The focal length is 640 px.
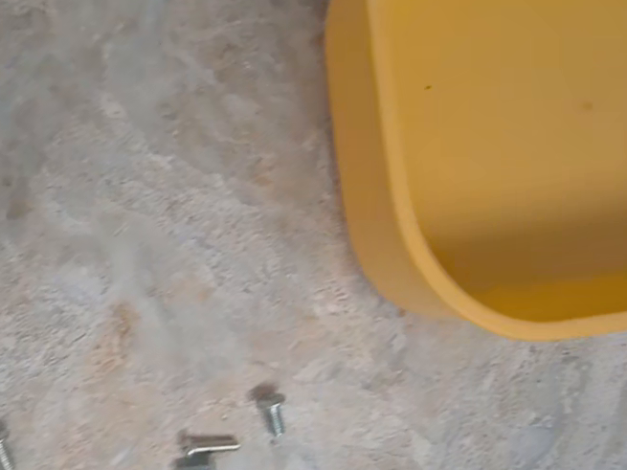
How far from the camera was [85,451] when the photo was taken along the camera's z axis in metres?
0.22

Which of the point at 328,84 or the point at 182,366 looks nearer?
the point at 182,366

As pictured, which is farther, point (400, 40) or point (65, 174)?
point (400, 40)

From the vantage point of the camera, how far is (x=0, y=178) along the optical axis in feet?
0.73

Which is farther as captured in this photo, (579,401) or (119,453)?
(579,401)

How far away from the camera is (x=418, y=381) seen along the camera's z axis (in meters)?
0.27

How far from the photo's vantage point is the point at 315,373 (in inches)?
10.16

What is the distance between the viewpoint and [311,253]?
0.26 meters

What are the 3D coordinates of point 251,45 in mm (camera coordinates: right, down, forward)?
(-27, -66, 264)

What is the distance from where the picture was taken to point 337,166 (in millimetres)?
270

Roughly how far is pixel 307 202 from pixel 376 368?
0.07 metres

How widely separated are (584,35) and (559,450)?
0.16 m

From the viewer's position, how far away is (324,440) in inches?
10.09

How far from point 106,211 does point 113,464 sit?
9.1 cm

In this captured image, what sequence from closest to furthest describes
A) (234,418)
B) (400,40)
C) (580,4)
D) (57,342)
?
(57,342)
(234,418)
(400,40)
(580,4)

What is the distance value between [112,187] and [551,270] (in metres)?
0.18

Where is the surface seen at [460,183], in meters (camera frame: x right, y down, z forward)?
(0.055, -0.017, 0.290)

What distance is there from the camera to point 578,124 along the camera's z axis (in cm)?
31.1

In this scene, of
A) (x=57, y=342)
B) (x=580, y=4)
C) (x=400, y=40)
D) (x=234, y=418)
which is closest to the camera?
(x=57, y=342)

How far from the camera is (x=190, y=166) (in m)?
0.25

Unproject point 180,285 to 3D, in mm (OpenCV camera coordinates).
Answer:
(-51, 18, 243)

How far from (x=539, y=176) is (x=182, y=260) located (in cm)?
15.1

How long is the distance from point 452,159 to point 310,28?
75mm
